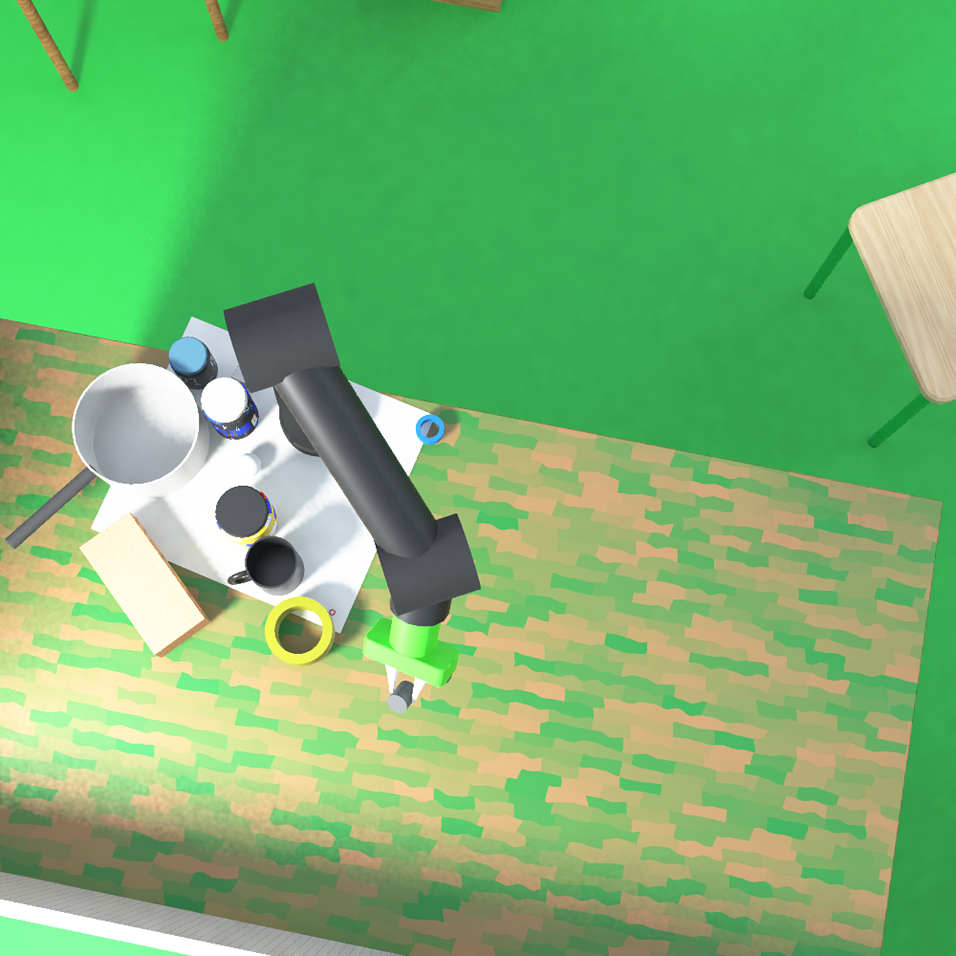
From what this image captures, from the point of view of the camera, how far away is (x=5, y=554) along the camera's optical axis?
2428 mm

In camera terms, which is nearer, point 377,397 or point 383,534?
point 383,534

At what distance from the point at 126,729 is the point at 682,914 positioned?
3.021ft

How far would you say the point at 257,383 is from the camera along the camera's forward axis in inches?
67.79

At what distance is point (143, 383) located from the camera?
8.100 feet

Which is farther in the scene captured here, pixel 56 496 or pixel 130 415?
pixel 130 415

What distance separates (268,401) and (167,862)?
29.74 inches

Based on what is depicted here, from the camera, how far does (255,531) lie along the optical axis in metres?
2.332

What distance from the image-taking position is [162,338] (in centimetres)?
346.4

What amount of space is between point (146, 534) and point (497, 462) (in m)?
0.581

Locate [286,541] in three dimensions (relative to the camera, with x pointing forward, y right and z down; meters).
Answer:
(2.334, -0.300, 0.100)

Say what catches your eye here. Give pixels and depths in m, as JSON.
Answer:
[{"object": "box", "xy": [144, 585], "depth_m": 2.359}]

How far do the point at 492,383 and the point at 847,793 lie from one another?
4.639 feet

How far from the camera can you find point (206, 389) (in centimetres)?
235.2

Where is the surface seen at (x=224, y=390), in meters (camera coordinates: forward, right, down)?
(2.352, -0.400, -0.138)

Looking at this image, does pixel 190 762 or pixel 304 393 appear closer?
pixel 304 393

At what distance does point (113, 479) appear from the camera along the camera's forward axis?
2448 mm

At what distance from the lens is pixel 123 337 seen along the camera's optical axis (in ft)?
11.363
